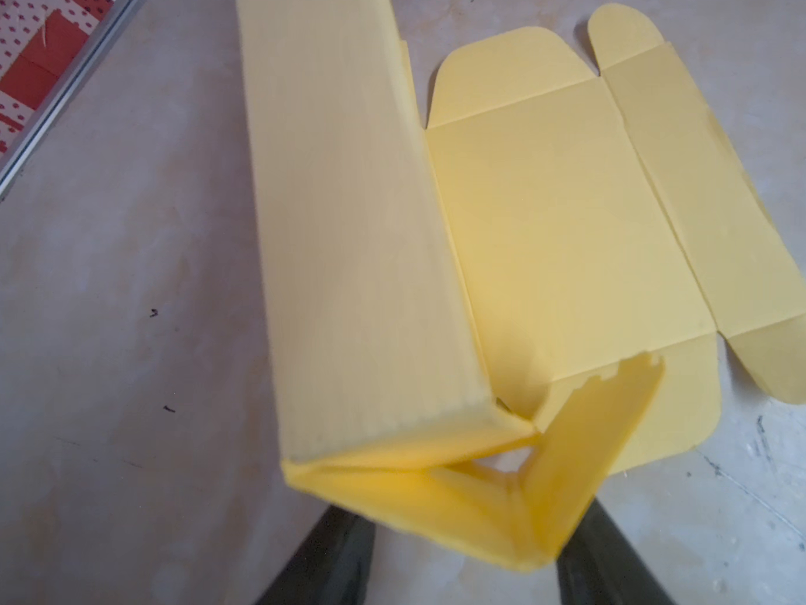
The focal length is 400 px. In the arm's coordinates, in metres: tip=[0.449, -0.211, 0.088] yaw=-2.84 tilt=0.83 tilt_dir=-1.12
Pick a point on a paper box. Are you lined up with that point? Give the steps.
Paper box: at (510, 266)
Spot straight below the gripper: (489, 470)
Offset right in the image ≈ 0.013 m
Offset up in the image ≈ 0.084 m
Image right, in the arm's axes = (cos(yaw), sin(yaw)) = (cos(-2.84), sin(-2.84)) = (-0.955, -0.297)
Image up, in the arm's axes = (-sin(yaw), cos(yaw)) = (0.297, -0.955)
Move = offset right * image right + offset up * image up = 0.013 * (-0.955, -0.297) + 0.084 * (0.297, -0.955) = (0.013, -0.084) m
New position = tip + move = (0.449, -0.211) + (0.013, -0.084) = (0.462, -0.295) m
Length of the move = sqrt(0.013^2 + (-0.084)^2) = 0.085 m
Lined up (within 0.02 m)? 0.085 >= 0.02, so no
